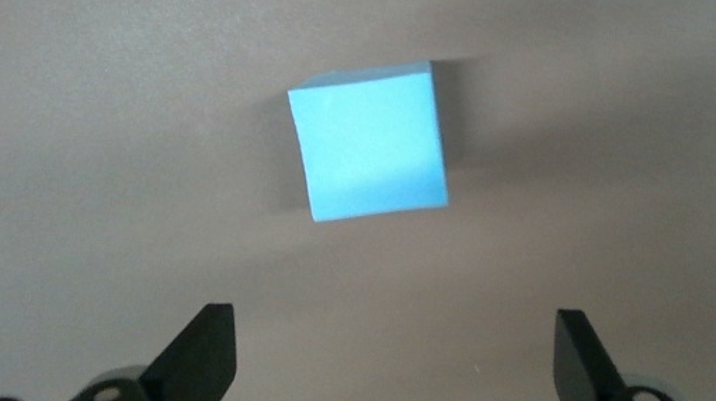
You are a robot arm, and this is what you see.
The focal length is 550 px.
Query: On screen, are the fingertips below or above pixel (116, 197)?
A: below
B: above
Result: A
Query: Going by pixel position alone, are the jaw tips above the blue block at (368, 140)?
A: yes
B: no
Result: B
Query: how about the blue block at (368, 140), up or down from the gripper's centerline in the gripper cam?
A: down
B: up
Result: B
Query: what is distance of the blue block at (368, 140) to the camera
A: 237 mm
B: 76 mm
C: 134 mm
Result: A
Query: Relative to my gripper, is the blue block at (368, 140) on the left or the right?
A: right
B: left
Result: B
